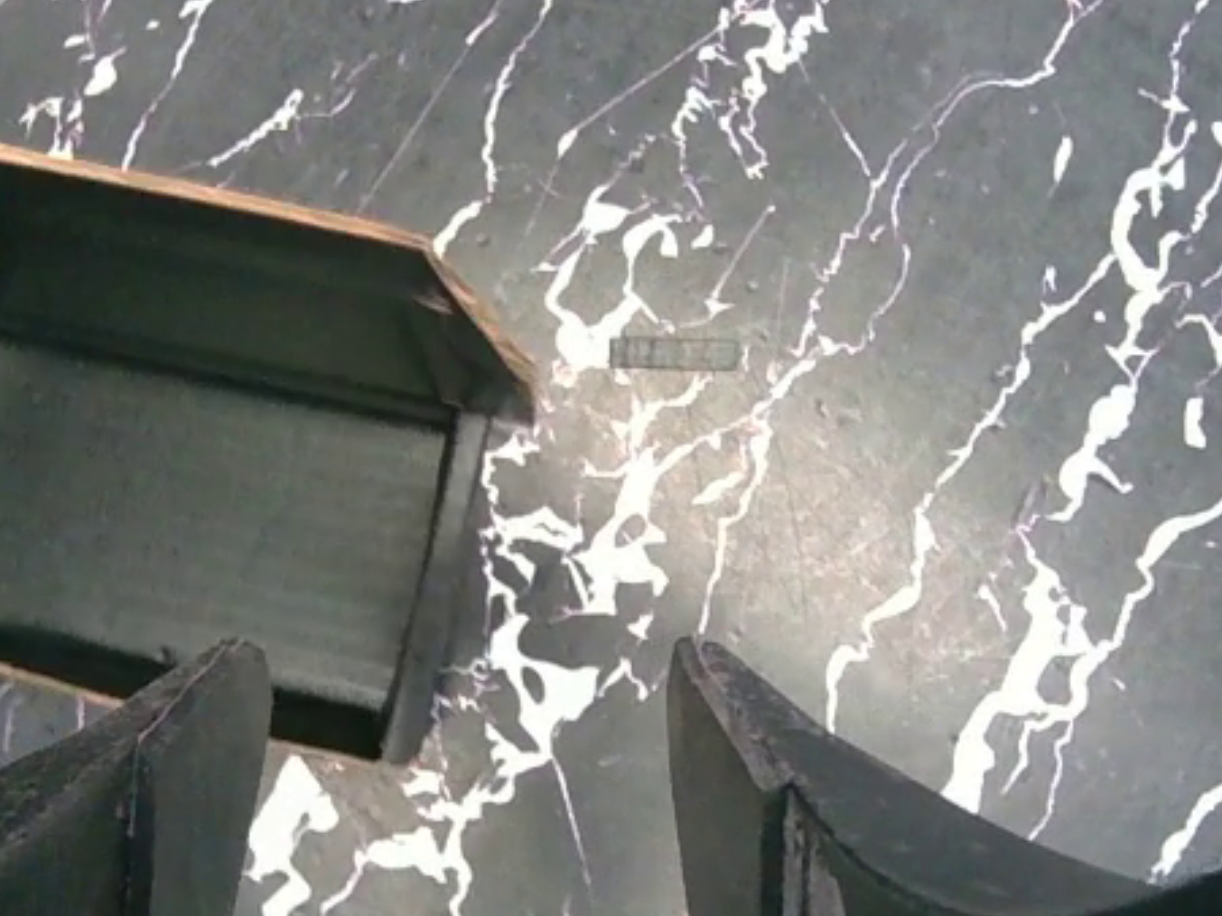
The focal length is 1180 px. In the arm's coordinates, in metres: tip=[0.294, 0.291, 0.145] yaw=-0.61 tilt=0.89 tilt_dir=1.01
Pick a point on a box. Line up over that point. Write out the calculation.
Box: pixel (196, 383)
Going straight down, the gripper lands at: (516, 608)
Gap right in the picture ≈ -0.076 m
Gap up in the picture ≈ 0.054 m
Picture right, in the arm's axes = (cos(yaw), sin(yaw)) = (cos(-0.61), sin(-0.61)) = (0.820, -0.573)
Picture up, in the arm's axes = (-sin(yaw), cos(yaw)) = (0.573, 0.820)
Move = gap right * picture right + gap up * picture up = -0.076 * (0.820, -0.573) + 0.054 * (0.573, 0.820) = (-0.031, 0.088) m
Target = tip + move = (0.294, 0.291) + (-0.031, 0.088) = (0.263, 0.379) m
Distance to move = sqrt((-0.031)^2 + 0.088^2) = 0.093 m
Lined up already (within 0.02 m)? 0.093 >= 0.02, so no
